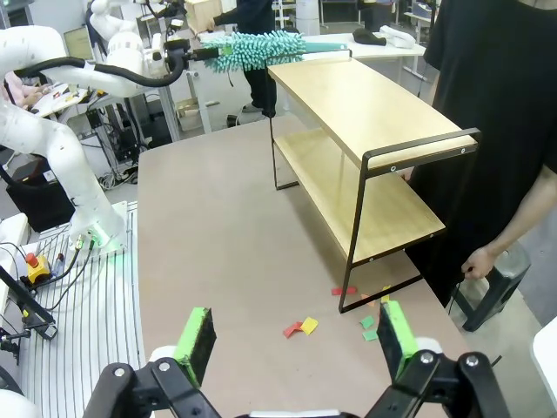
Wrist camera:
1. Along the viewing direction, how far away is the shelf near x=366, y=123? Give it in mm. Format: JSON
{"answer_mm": 421}
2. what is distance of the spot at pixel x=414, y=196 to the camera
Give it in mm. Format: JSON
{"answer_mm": 539}
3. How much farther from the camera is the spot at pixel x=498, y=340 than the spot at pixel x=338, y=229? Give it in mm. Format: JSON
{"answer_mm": 539}
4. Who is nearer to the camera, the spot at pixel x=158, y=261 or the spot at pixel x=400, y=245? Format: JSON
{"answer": "spot at pixel x=400, y=245"}
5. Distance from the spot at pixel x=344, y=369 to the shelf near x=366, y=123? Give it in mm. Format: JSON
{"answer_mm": 411}
